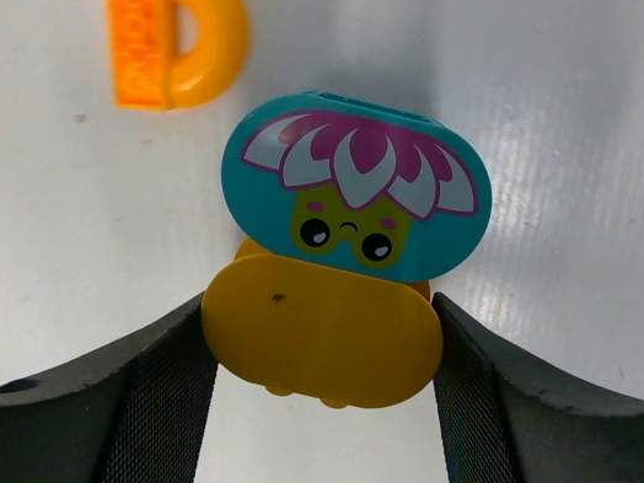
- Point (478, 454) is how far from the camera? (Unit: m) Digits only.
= 0.090
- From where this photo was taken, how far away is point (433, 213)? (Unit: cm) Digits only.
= 11.0
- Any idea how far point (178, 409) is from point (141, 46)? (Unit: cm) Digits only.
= 10.7
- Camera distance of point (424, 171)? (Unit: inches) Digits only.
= 4.2
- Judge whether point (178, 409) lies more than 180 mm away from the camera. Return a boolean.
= False
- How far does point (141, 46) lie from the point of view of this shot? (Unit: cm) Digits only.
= 14.7
